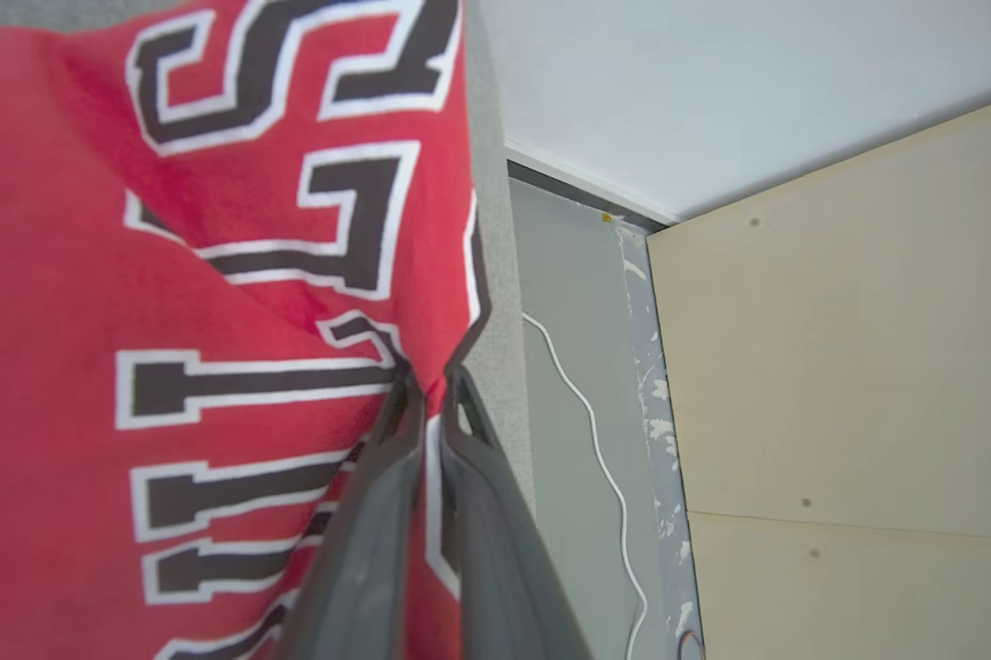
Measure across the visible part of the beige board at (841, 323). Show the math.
Actual size ≈ 57.7 cm
Edges: (841, 163), (841, 523)
Size in pixels = 523 - 163 = 360 px
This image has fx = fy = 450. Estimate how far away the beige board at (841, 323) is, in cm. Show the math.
Distance from the camera = focal length * actual size / size in pixels = 450 * 57.7 / 360 = 72.1 cm
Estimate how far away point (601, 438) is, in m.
0.799
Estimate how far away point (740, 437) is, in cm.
84.1
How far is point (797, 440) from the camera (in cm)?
76.3
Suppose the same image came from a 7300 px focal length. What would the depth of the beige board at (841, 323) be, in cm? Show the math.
Distance from the camera = focal length * actual size / size in pixels = 7300 * 57.7 / 360 = 1170.0 cm
